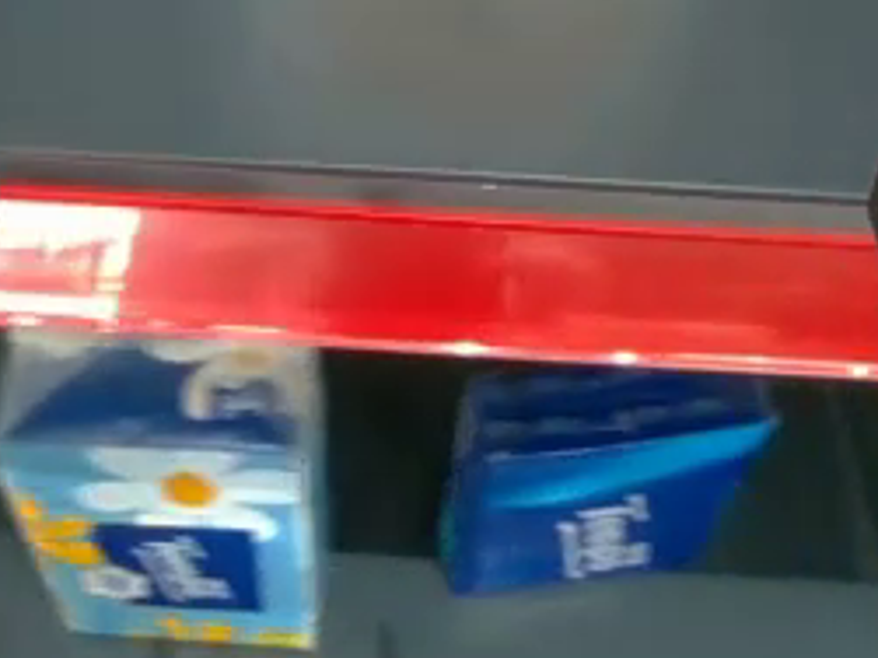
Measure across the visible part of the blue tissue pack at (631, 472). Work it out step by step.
True size ≈ 14.3 cm
Endpoints: (450, 486), (750, 463)
Apparent size = √((750 − 450)² + (486 − 463)²) = 301 px
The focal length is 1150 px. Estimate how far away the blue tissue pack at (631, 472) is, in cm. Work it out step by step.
Depth = focal length × true size / apparent size = 1150 × 14.3 / 301 = 54.6 cm
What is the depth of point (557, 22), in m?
0.33
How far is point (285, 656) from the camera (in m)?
0.61
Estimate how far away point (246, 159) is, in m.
0.29
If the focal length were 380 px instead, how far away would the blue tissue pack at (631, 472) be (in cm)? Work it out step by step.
Depth = focal length × true size / apparent size = 380 × 14.3 / 301 = 18.1 cm
